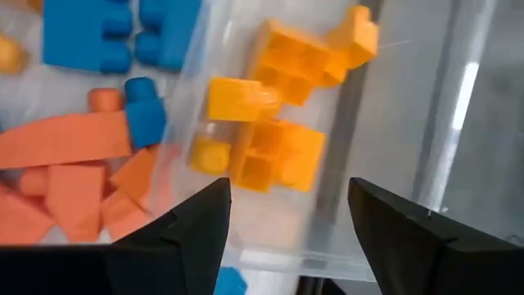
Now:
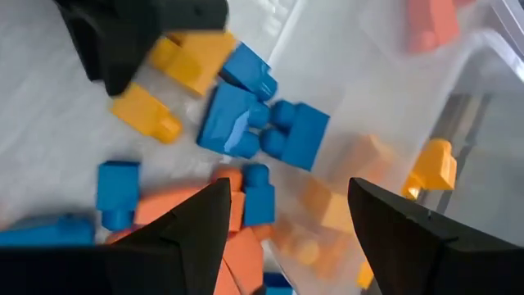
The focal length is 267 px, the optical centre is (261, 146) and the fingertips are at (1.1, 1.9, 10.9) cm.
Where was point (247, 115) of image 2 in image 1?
[101, 22]
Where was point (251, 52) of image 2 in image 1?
out of view
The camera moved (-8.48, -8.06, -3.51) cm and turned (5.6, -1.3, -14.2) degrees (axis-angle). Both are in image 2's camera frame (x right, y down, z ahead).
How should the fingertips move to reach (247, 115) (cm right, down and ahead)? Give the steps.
Match in image 1: (101, 22)
Lens distortion: small
Without the rotation = (101, 22) rotated by (-5.6, 1.3, 14.2) degrees = (146, 21)
Disparity in x = 146 - 247 = -101 px
Pixels from centre = 146 - 261 = -115 px
Depth = (focal length × move right - pixels from centre × move ahead) / disparity = (267 × (-8.48) - (-115) × (-3.51)) / (-101) = (-2264.16 - 403.65) / (-101) = -2667.81 / (-101) = 26.4 cm
Right of the camera = (x - centre x) × depth / focal length = (247 - 261) × 26.4 / 267 = -1.4 cm
Down from the camera = (y - centre y) × depth / focal length = (115 - 146) × 26.4 / 267 = -3.1 cm
Offset = (right, down, depth) - fingertips = (-1.4, -3.1, 26.4) - (1.1, 1.9, 10.9) = (-2.5, -5.0, 15.5) cm
Between the fingers? no
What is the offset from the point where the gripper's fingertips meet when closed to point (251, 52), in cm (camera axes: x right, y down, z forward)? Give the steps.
Match in image 1: out of view, so can't triangulate
Depth by eye ≈ 25.2 cm
Right of the camera = (x - centre x) × depth / focal length = (251 - 261) × 25.2 / 267 = -0.9 cm
Down from the camera = (y - centre y) × depth / focal length = (52 - 146) × 25.2 / 267 = -8.9 cm
Offset = (right, down, depth) - fingertips = (-0.9, -8.9, 25.2) - (1.1, 1.9, 10.9) = (-2.0, -10.8, 14.3) cm
Between the fingers? no
